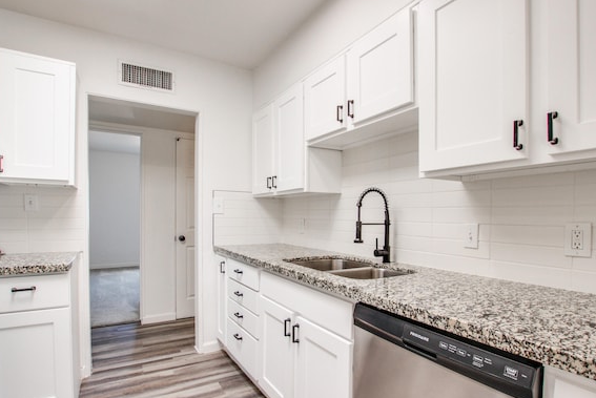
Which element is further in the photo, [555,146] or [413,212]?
[413,212]

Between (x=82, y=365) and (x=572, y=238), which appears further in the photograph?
(x=82, y=365)

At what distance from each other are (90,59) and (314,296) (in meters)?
2.42

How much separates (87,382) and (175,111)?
215 centimetres

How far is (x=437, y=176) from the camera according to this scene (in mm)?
1352

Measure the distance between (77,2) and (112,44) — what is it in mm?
399

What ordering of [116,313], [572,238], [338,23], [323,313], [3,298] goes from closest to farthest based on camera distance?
[572,238], [323,313], [3,298], [338,23], [116,313]

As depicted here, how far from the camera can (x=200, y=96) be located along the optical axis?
2.94m

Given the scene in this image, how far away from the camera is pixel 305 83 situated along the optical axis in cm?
223

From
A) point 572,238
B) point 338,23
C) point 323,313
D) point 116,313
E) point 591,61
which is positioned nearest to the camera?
point 591,61

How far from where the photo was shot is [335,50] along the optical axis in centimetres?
213

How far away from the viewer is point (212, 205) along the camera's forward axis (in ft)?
9.58

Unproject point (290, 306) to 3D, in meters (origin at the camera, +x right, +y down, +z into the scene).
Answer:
(-0.04, 0.54, 1.67)

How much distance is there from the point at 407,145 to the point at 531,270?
87 centimetres

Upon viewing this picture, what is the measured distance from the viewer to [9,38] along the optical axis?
232cm

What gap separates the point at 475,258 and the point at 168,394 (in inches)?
81.4

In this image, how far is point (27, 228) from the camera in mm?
2315

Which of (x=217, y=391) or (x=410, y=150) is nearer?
(x=410, y=150)

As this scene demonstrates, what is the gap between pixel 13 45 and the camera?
232cm

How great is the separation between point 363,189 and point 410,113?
729 mm

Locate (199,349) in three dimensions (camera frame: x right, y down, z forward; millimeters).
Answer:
(-844, 1291, 2854)

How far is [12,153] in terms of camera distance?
204 centimetres

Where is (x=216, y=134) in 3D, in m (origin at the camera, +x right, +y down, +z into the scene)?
(-0.72, -0.57, 2.98)
